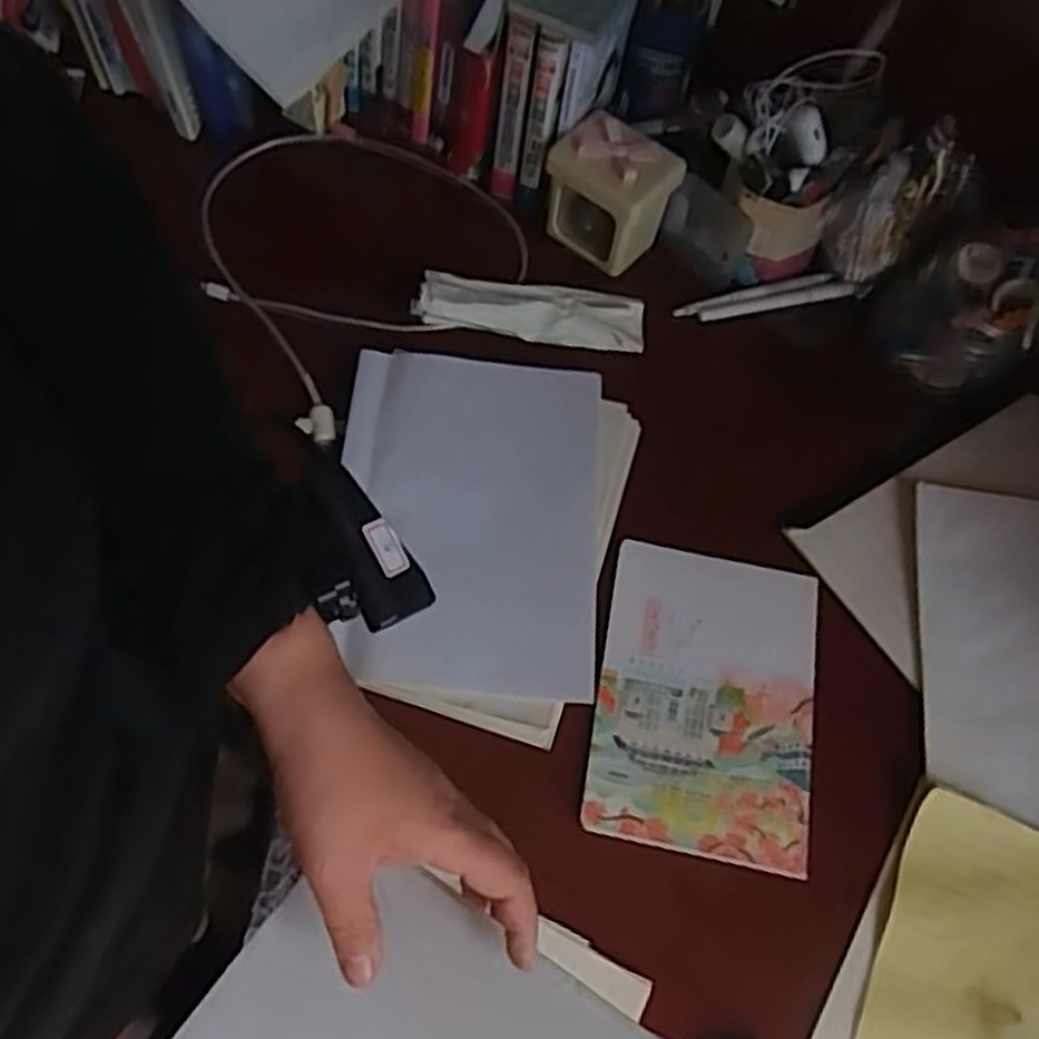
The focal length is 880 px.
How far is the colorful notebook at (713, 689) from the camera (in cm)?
58.5
